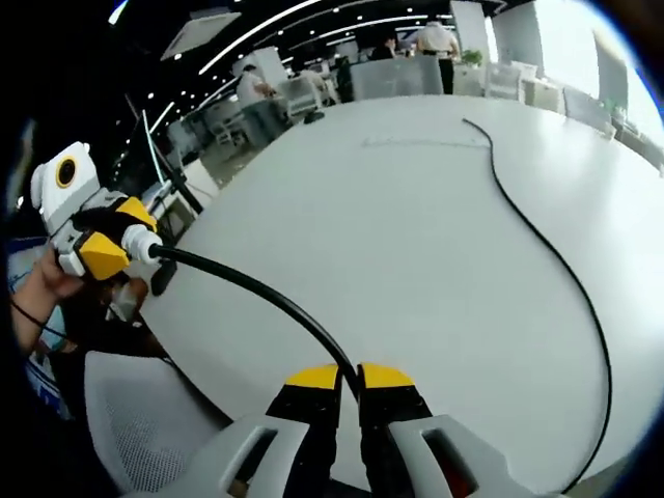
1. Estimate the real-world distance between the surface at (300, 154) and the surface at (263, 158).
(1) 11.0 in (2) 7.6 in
2
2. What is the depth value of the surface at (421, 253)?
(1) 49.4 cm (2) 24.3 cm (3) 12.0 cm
2
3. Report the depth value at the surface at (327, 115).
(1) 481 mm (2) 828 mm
2
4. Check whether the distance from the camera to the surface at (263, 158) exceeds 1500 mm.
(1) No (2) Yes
1
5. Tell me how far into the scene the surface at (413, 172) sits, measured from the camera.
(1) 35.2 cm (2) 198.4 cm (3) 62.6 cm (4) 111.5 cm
1
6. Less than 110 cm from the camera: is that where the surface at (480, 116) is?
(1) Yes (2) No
1
